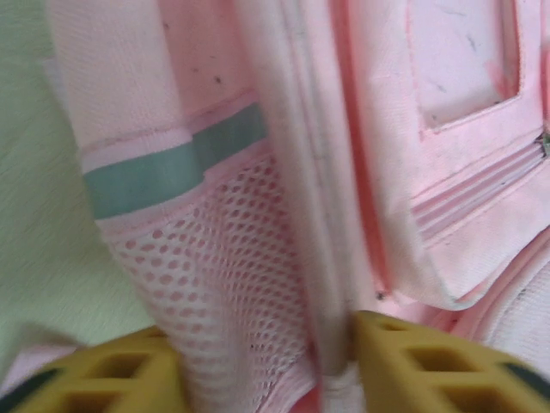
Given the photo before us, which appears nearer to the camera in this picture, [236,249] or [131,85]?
[131,85]

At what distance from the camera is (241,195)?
0.282 ft

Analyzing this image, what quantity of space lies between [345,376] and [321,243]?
0.040 m

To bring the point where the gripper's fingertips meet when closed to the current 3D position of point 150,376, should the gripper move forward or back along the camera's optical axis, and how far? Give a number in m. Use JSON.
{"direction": "back", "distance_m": 0.031}

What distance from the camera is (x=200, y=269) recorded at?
74 mm

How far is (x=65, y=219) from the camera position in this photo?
107 millimetres

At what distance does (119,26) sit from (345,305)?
8.3 cm

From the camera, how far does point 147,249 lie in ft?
0.223

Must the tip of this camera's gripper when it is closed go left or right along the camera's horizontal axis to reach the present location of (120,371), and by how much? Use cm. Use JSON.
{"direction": "left", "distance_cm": 3.4}

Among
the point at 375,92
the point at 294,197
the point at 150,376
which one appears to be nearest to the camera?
the point at 150,376

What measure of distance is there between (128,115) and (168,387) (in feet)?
0.181

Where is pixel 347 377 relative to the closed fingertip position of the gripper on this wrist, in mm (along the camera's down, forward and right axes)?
(15, 1, 21)

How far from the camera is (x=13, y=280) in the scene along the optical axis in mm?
101

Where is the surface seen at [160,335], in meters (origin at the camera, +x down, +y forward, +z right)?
(0.031, 0.078, -0.026)

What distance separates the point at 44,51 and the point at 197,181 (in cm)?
7.4

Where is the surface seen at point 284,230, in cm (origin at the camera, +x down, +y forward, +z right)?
(0.7, 9.2, 0.3)

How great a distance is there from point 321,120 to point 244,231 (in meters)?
0.034

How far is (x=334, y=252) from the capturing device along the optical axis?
0.088 meters

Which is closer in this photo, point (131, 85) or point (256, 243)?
point (131, 85)

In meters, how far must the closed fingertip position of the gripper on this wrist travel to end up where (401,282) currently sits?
0.056

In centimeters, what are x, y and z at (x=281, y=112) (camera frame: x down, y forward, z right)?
(-2.2, 8.0, 0.2)

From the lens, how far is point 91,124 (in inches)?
2.56

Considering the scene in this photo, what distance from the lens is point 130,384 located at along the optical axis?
6.0 cm

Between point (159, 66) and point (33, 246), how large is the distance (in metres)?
0.074

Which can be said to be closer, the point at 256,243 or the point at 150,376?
the point at 150,376

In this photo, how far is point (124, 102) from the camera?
65mm

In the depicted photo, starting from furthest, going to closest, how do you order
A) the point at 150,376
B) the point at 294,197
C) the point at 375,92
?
the point at 375,92
the point at 294,197
the point at 150,376
